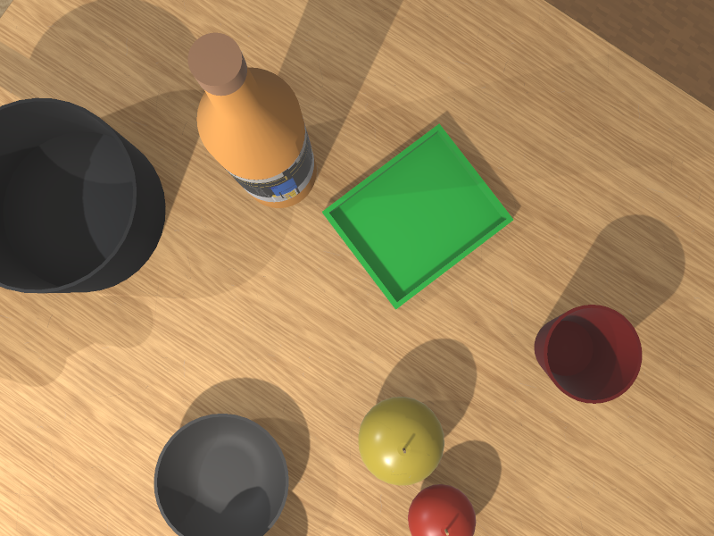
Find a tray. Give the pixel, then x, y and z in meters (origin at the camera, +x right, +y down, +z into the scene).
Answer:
(417, 216), at (0.060, -0.051, 0.655)

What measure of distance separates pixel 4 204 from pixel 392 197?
15.29 inches

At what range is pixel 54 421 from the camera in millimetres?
646

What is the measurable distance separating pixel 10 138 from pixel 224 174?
200 millimetres

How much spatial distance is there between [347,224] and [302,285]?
0.076m

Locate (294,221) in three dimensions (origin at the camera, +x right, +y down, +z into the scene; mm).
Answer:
(-63, -46, 658)

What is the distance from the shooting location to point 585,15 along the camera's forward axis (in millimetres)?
1575

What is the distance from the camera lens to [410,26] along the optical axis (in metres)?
0.669

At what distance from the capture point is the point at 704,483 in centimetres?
64.4

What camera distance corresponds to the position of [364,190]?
25.85 inches

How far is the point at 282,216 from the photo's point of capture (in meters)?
0.658

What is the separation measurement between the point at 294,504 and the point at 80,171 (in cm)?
39.5

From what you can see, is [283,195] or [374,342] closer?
[283,195]

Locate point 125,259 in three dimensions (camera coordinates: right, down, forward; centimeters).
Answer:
(-21.1, -0.8, 59.4)

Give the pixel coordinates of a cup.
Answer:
(590, 353)

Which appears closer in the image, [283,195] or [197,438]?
[283,195]

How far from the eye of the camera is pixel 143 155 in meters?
0.644

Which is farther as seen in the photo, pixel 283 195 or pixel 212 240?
pixel 212 240

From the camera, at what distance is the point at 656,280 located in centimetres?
65.5
